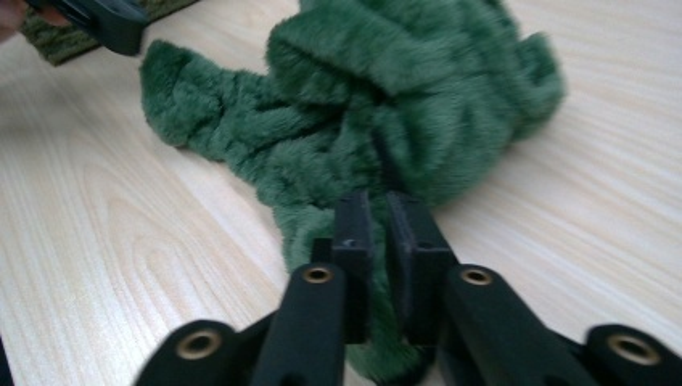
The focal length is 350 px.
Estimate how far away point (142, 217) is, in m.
0.20
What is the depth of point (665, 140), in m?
0.19
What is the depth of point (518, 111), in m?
0.15
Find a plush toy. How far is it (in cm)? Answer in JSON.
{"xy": [406, 84], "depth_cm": 13.0}
